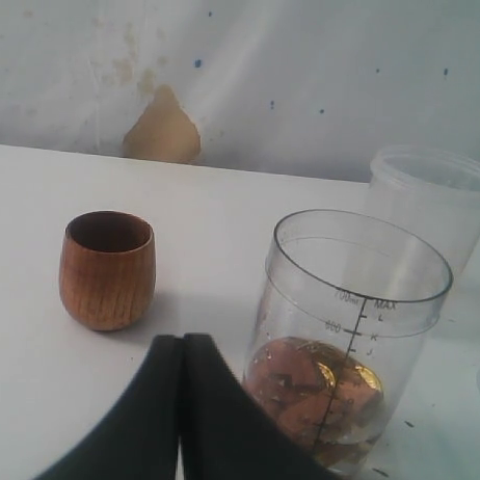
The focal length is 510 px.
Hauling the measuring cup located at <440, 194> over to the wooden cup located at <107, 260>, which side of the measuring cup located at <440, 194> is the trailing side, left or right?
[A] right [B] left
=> A
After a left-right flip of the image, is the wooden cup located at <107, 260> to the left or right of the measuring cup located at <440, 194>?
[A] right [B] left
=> A
